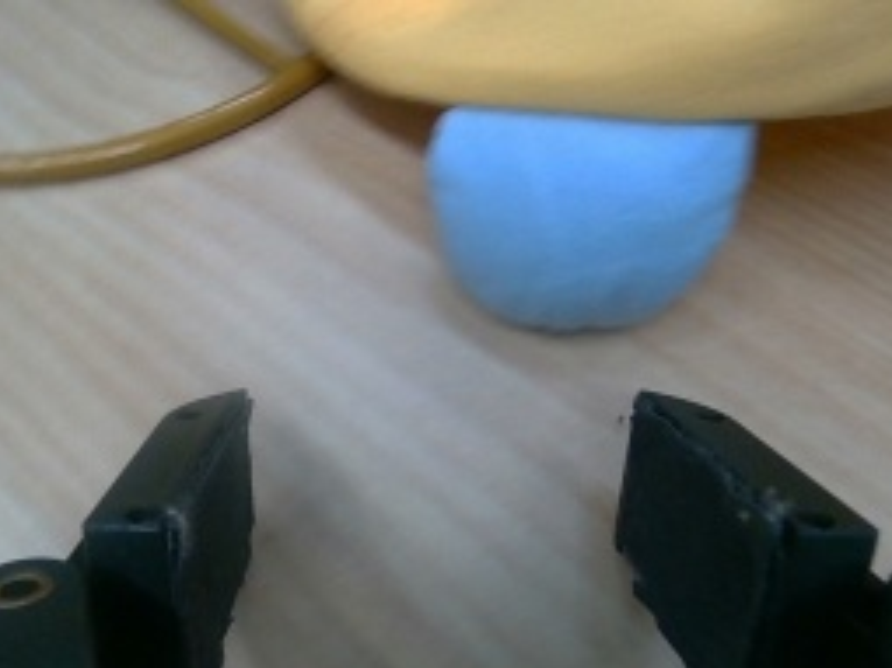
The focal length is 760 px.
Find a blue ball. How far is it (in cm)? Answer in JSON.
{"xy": [589, 211], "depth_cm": 10.8}
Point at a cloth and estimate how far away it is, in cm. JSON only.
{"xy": [704, 54], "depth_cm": 9.9}
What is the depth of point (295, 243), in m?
0.135
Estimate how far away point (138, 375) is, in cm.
12.4
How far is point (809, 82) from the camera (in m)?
0.099
